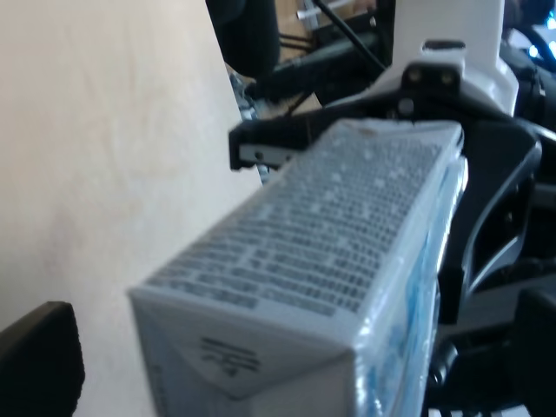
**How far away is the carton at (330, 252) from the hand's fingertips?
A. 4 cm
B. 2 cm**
A. 4 cm

